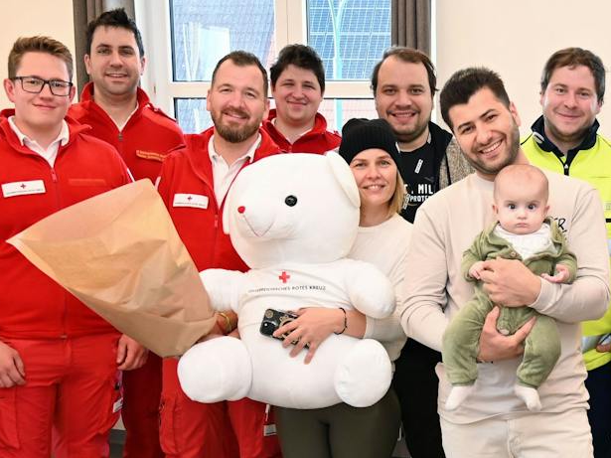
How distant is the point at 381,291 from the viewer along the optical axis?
2601 millimetres

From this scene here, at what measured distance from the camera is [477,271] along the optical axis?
2.17 m

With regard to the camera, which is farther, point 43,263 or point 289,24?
point 289,24

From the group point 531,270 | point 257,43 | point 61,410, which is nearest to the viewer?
point 531,270

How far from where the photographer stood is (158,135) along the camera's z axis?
3.77 m

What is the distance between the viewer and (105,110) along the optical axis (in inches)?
149

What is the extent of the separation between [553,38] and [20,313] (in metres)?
2.74

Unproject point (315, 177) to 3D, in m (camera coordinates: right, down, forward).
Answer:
(0.03, -0.13, 2.60)

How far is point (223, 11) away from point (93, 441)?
305 centimetres

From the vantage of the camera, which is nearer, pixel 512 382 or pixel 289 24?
pixel 512 382

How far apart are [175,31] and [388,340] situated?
3.37 m

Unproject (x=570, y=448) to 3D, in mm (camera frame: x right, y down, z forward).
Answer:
(625, 521, 2201)

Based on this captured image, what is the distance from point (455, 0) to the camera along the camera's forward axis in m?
4.72

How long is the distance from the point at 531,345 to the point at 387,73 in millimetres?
1263

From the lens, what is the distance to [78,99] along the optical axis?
4115 millimetres

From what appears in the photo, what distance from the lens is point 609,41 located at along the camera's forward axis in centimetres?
437

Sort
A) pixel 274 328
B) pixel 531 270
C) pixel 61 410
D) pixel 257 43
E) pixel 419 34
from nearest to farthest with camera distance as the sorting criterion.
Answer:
1. pixel 531 270
2. pixel 274 328
3. pixel 61 410
4. pixel 419 34
5. pixel 257 43

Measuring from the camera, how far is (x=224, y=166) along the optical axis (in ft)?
10.1

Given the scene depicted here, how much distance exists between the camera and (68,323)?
3.01 metres

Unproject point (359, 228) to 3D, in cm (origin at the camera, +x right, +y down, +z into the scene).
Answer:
(16, 0, 275)

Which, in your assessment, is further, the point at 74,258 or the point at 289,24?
the point at 289,24

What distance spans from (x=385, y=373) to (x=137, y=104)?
176 cm

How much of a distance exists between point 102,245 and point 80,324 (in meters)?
0.46
